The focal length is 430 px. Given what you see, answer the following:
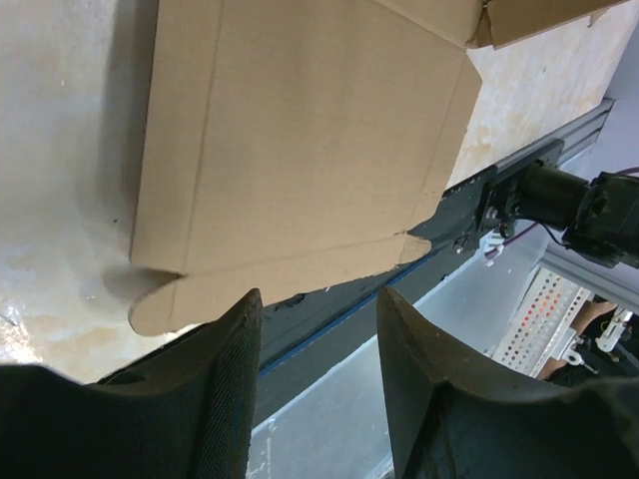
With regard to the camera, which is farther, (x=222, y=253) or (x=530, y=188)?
(x=530, y=188)

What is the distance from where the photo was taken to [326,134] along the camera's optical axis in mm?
221

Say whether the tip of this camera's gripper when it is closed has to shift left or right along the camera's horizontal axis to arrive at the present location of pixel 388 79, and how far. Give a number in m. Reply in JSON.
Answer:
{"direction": "right", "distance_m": 0.037}

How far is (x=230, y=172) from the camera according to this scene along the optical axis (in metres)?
0.188

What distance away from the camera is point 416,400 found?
0.091m

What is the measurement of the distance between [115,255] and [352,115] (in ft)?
0.443

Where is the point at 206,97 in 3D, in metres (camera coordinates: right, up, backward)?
(-0.043, 0.054, -0.163)

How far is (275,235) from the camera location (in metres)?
0.227

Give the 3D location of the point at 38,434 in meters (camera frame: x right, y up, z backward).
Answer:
(-0.025, -0.017, -0.038)

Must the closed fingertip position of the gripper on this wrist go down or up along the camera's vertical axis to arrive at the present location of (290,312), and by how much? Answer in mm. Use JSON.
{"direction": "down", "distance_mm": 28}

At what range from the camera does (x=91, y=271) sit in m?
0.166

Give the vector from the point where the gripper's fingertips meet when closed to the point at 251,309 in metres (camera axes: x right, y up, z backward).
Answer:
(-0.020, 0.000, 0.028)

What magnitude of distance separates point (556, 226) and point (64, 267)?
464mm

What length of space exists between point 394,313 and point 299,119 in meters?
0.117

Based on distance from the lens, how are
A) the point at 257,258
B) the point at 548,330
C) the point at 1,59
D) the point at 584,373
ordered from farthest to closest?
the point at 584,373, the point at 548,330, the point at 257,258, the point at 1,59

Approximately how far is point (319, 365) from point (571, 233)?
299mm

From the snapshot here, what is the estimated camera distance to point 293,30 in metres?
0.177

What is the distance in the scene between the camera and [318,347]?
0.325 metres

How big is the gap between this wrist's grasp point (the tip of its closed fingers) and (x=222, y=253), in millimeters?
76

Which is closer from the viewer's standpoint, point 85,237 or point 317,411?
point 85,237

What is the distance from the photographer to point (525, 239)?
2.169ft

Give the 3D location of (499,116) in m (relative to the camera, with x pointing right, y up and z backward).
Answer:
(0.160, 0.109, -0.380)

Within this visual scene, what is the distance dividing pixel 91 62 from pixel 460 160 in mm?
299

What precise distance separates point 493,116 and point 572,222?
15.7cm

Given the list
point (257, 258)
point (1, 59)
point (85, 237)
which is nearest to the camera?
point (1, 59)

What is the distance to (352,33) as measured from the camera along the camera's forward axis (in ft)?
0.661
